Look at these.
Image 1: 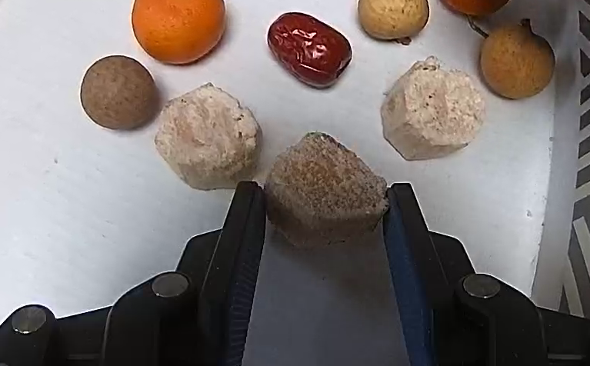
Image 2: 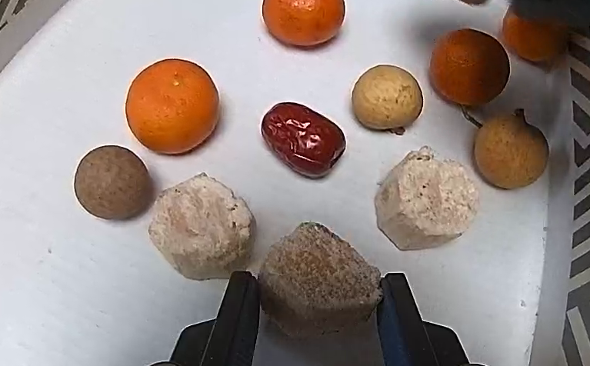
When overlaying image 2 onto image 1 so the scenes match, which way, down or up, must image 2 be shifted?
up
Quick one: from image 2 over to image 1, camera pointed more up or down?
down
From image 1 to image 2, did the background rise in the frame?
no
